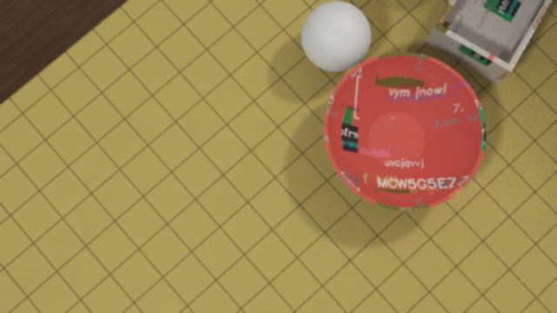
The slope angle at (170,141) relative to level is 0°.
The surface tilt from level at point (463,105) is 51°.
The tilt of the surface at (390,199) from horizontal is 53°.
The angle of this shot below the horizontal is 80°.
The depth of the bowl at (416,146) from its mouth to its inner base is 3.8 cm.
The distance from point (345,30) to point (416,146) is 11.6 cm.
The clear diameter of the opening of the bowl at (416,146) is 12.1 cm.
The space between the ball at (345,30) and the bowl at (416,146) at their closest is 0.6 cm.
